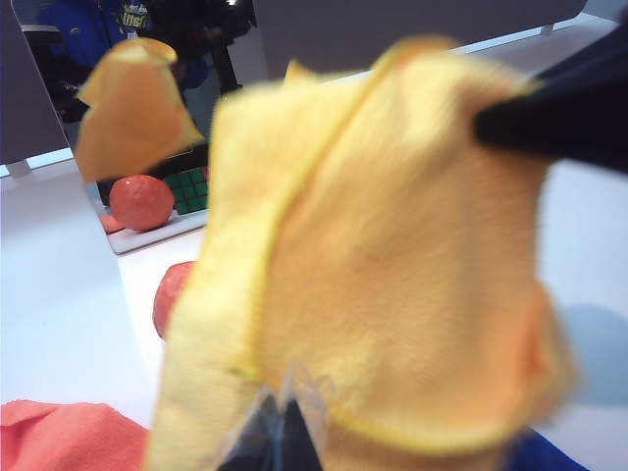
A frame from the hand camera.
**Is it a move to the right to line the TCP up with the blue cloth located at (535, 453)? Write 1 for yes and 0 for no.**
1

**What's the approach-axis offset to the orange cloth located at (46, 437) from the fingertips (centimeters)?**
approx. 10.4cm

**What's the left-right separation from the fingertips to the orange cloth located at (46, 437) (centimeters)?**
left by 15.2cm

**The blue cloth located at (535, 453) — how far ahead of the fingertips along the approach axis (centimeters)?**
approx. 12.3cm

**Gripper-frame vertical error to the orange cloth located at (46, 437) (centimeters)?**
down by 14.9cm

